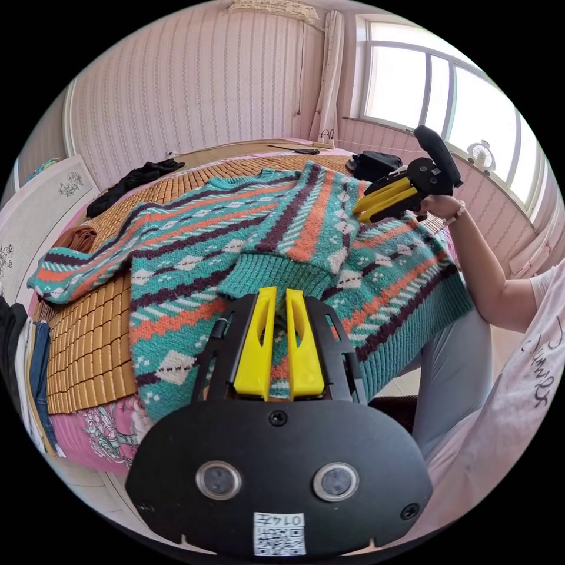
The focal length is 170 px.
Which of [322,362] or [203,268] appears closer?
[322,362]

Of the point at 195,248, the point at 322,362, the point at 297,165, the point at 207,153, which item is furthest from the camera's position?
the point at 207,153

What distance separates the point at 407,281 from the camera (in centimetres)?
23.9

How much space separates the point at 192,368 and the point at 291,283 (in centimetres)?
15.3

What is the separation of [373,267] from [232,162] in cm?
93.4

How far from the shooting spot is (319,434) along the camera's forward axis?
0.040 metres

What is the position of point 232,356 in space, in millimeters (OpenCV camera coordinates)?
(-24, 32, 71)

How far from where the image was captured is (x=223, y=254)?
0.256 metres

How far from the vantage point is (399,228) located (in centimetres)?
33.6

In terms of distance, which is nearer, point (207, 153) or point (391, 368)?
point (391, 368)

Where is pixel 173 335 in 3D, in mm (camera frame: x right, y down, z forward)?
(-133, 57, 168)

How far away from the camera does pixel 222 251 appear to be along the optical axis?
262mm

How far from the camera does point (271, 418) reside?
4.6 centimetres

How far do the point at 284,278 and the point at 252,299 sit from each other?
0.344 ft

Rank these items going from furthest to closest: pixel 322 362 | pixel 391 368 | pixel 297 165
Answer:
pixel 297 165 > pixel 391 368 > pixel 322 362

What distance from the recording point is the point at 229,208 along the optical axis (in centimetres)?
35.7

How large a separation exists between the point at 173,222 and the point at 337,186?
17.36 inches

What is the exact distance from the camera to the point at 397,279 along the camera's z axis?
0.773 ft

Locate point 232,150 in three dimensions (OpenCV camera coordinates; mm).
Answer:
(-439, -1174, 1081)

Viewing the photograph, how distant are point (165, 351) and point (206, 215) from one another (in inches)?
12.01

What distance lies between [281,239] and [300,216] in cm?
8.6

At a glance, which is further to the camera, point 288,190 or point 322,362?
point 288,190

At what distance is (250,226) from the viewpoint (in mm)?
304
